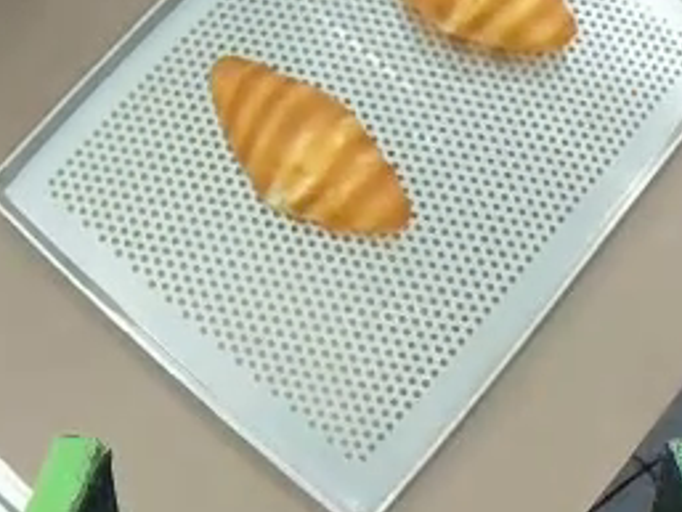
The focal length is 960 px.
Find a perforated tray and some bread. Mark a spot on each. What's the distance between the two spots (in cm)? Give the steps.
Perforated tray: pixel (343, 348), depth ≈ 55.8 cm
Bread: pixel (314, 163), depth ≈ 53.7 cm
Difference across the image ≈ 10.9 cm
Depth difference = 55.8 − 53.7 = 2.1 cm
Straight-line distance = √(difference across the image² + depth difference²) = √(10.9² + 2.1²) = 11.1 cm
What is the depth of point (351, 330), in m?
0.560
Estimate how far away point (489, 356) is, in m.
0.561
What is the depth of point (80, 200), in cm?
56.9
